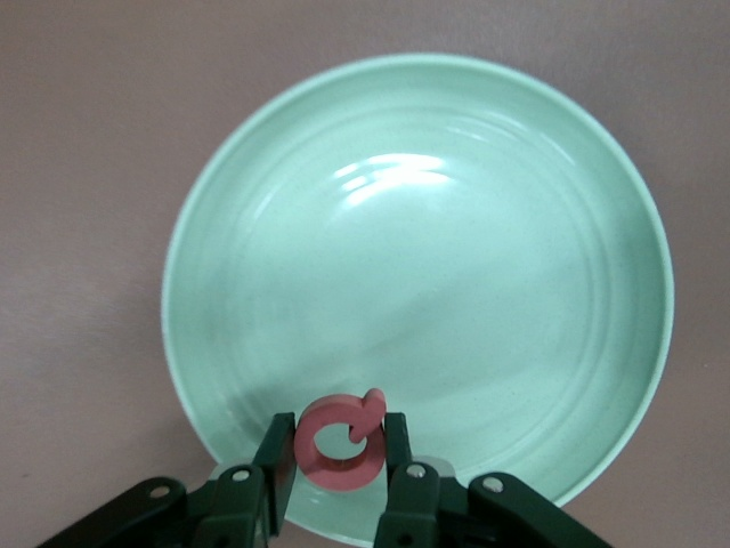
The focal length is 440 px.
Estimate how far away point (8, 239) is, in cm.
19.2
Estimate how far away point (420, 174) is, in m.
0.18
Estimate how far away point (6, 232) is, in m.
0.19
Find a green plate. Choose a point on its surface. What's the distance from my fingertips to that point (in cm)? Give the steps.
Where the fingertips would meet: at (338, 436), depth: about 16.4 cm
Green plate: at (422, 228), depth: about 18.6 cm
Forward = object depth - fingertip depth = 18.6 - 16.4 = 2.2 cm
Right of the fingertips: about 3.4 cm
Down from the fingertips: about -8.0 cm
Straight-line distance = sqrt(forward^2 + right^2 + down^2) = sqrt(2.2^2 + 3.4^2 + (-8.0)^2) = 9.0 cm
